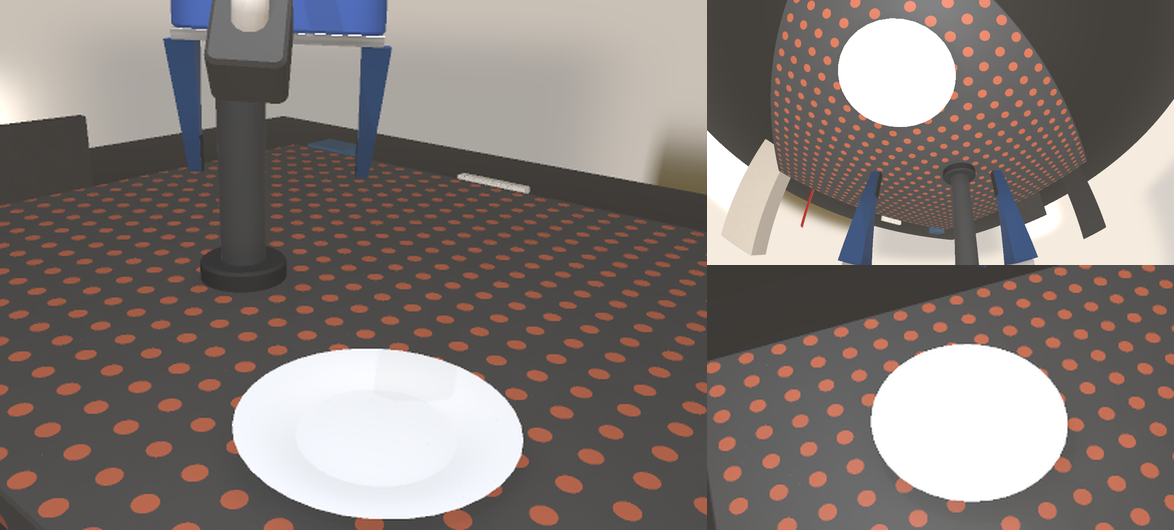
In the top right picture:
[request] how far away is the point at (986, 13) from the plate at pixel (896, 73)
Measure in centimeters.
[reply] ~16.6 centimetres
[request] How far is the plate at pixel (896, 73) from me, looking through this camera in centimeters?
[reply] ~25.5 centimetres
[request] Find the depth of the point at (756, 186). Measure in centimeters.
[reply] ~116.3 centimetres
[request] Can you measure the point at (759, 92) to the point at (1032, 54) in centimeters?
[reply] ~233.6 centimetres
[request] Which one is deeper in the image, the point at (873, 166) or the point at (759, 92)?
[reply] the point at (759, 92)
